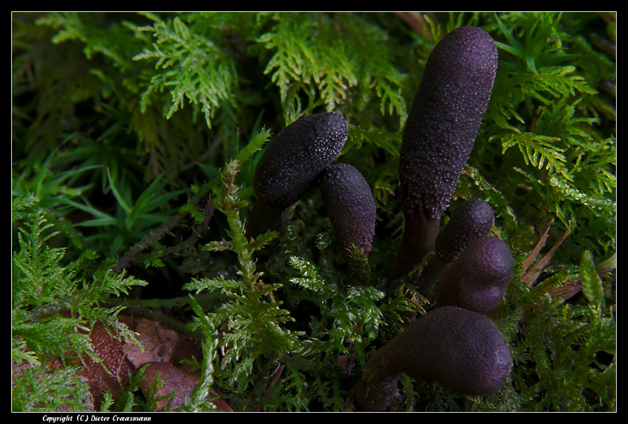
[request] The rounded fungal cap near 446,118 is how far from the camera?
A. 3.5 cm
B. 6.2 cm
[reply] B. 6.2 cm
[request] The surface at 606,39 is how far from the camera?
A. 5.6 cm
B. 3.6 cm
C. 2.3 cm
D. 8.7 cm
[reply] D. 8.7 cm
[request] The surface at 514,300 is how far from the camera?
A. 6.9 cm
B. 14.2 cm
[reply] A. 6.9 cm
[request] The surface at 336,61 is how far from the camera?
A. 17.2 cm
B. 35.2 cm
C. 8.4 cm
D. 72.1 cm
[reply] C. 8.4 cm
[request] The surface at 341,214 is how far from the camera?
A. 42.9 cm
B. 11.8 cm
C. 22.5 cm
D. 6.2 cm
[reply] D. 6.2 cm
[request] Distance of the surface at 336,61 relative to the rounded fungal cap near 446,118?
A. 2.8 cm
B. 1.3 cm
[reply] A. 2.8 cm
